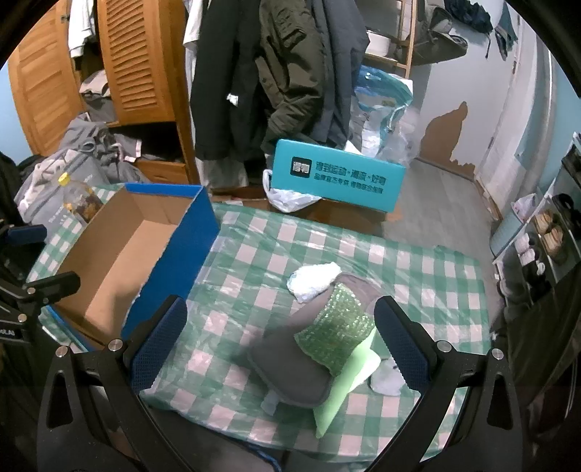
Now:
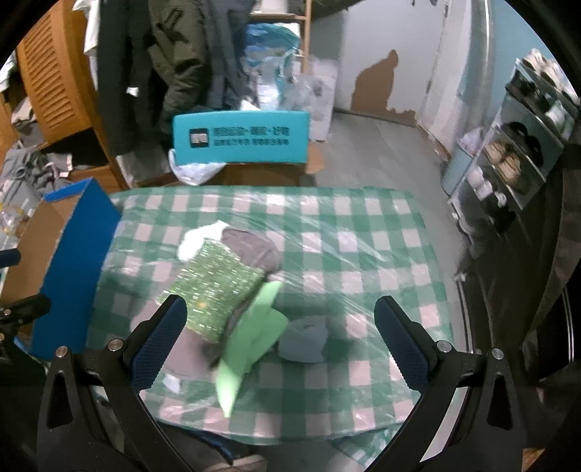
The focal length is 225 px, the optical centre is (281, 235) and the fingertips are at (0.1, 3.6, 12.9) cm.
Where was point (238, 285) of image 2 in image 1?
[362, 329]
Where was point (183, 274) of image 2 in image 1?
[321, 315]
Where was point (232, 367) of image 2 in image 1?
[335, 396]
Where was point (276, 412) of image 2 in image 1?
[359, 435]
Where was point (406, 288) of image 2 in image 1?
[463, 343]
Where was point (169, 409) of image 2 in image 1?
[261, 430]
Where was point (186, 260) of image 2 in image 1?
[301, 295]
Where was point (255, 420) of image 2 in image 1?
[340, 441]
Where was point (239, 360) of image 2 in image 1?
[341, 391]
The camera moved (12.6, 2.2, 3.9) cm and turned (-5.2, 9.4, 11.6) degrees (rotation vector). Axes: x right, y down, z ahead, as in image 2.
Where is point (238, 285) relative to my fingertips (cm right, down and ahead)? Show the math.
In image 1: (362, 329)
Lens distortion: too large to triangulate
Depth: about 23.8 cm
Right of the camera: about -4.6 cm
Down from the camera: about 5.5 cm
Offset = (right, down, depth) - fingertips = (-4.6, 5.5, 23.8) - (0.1, 3.6, 12.9) = (-4.7, 1.9, 10.9) cm
Between the fingers? no
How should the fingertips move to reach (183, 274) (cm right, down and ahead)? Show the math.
In image 1: (321, 315)
Lens distortion: too large to triangulate
Depth: about 22.0 cm
Right of the camera: about -10.4 cm
Down from the camera: about 4.2 cm
Offset = (right, down, depth) - fingertips = (-10.4, 4.2, 22.0) - (0.1, 3.6, 12.9) = (-10.5, 0.6, 9.1) cm
Between the fingers? no
